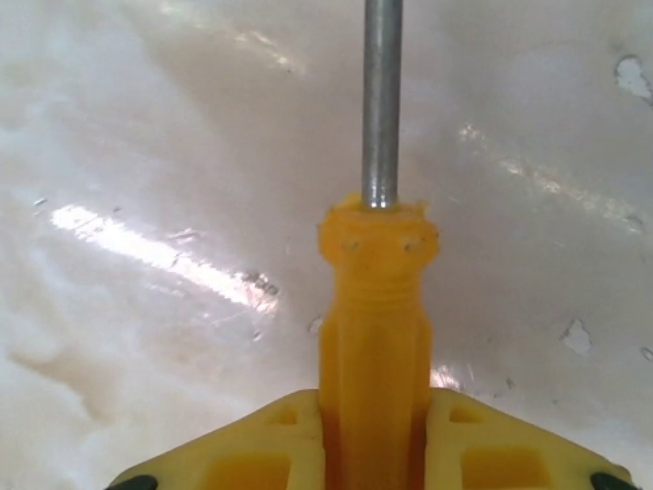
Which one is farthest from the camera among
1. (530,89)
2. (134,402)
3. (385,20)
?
(134,402)

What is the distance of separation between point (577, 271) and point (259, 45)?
0.080m

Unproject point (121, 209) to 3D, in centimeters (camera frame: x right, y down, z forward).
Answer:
(-4.4, -0.8, 11.4)

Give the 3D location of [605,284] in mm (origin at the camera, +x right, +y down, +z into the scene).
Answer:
(59, 8, 106)

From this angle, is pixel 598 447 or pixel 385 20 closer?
pixel 385 20

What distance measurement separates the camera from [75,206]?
0.377 feet

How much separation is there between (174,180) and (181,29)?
0.030m

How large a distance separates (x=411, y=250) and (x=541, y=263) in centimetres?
4.9

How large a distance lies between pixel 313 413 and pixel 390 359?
0.017 meters

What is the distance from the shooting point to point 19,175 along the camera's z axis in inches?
4.50

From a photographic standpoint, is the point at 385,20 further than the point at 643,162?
No

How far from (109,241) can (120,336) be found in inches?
0.90

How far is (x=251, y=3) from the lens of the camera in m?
0.100

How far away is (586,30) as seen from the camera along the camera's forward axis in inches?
3.70

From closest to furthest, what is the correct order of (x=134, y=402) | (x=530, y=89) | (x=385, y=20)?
1. (x=385, y=20)
2. (x=530, y=89)
3. (x=134, y=402)

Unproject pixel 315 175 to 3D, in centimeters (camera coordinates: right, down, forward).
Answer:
(-0.2, -1.4, 10.7)

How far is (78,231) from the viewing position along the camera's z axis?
11.6cm

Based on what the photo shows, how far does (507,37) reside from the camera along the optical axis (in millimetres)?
96

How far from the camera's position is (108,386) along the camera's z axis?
0.126 meters

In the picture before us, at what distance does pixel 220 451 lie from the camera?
0.238ft

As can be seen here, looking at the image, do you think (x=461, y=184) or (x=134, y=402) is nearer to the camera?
(x=461, y=184)

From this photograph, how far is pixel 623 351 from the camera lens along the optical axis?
0.361ft
